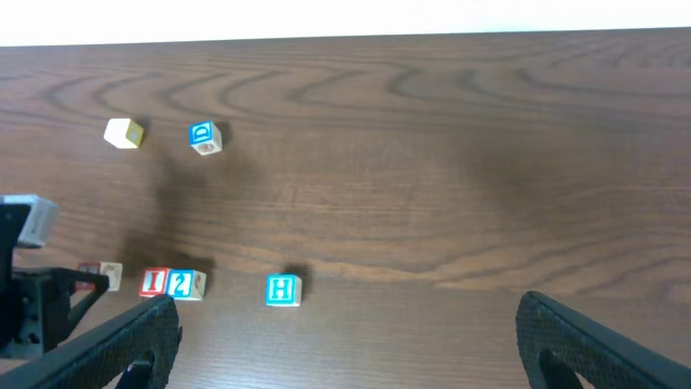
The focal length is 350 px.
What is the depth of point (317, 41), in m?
0.514
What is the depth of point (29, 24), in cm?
57.1
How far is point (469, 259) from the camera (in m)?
0.381
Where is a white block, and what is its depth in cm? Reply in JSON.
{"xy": [123, 134], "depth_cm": 45.5}
